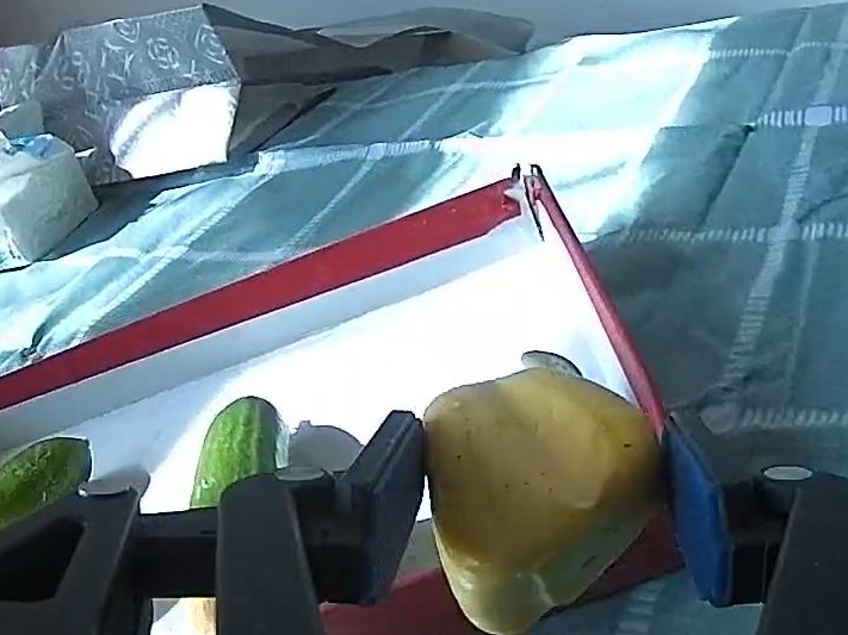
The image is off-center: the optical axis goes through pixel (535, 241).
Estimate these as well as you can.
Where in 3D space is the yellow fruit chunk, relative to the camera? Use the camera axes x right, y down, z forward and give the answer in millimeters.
(-1, 41, 119)
